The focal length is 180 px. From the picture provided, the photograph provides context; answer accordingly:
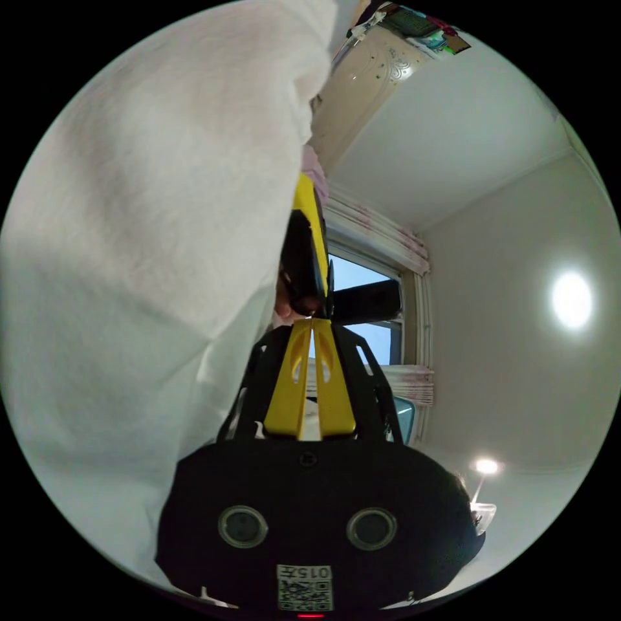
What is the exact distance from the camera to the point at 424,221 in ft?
10.157

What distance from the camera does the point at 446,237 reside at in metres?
2.779

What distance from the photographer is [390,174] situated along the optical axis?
2332 mm

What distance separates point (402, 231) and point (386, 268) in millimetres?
821

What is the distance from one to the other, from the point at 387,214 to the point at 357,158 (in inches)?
50.89

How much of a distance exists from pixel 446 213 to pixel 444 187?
2.149 feet

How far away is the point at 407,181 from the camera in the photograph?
235.1 centimetres

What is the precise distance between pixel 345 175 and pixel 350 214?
0.814 meters

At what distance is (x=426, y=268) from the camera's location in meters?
3.153

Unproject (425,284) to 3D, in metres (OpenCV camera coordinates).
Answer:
(2.255, -0.666, 3.193)

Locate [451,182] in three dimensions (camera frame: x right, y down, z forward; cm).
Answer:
(238.3, -231.6, 200.8)

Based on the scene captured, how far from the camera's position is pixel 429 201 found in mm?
2590

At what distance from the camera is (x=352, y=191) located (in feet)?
9.305

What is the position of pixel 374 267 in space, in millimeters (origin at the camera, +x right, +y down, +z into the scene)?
(1163, -946, 3243)

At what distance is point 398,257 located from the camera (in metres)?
2.918

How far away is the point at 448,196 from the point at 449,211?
38.2cm

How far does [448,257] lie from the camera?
2737 mm
